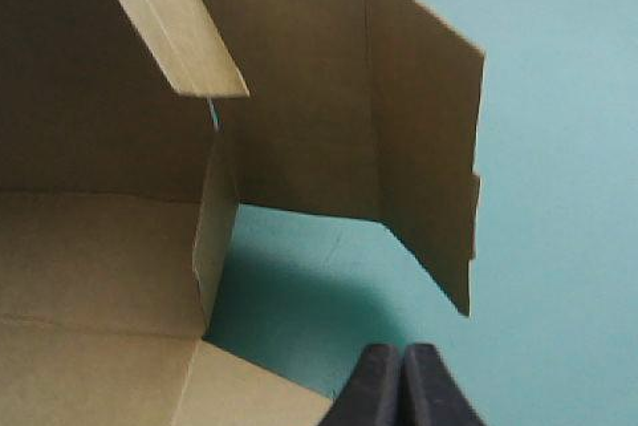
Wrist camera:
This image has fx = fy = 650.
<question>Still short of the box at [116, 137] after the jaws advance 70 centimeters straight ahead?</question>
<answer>no</answer>
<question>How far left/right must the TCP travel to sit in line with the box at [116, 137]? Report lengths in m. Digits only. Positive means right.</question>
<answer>-0.172</answer>
